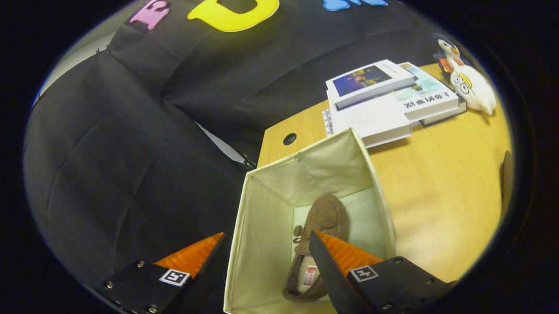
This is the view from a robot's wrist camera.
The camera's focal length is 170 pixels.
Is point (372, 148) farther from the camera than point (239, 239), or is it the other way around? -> Point (372, 148).
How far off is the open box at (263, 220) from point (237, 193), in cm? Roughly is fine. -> About 70cm.
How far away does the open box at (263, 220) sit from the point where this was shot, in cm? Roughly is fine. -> About 26cm.
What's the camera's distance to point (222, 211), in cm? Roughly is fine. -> About 80cm.
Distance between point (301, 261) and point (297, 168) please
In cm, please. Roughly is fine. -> About 19cm.
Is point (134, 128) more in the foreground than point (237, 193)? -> Yes.
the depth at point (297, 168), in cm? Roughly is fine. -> About 26cm.
